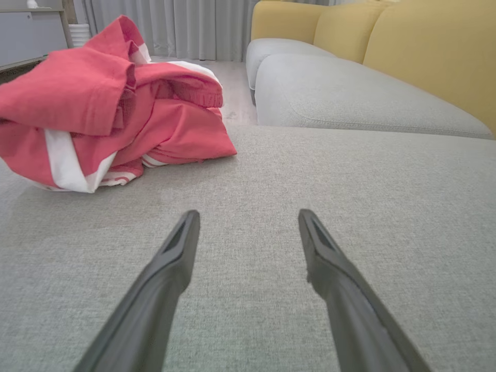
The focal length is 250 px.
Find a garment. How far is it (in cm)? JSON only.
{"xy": [106, 114], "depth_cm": 19.0}
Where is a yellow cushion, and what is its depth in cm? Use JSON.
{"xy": [485, 52], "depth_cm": 70.5}
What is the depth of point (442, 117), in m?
0.616
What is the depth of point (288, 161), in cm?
28.7
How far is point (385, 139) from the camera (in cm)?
37.2
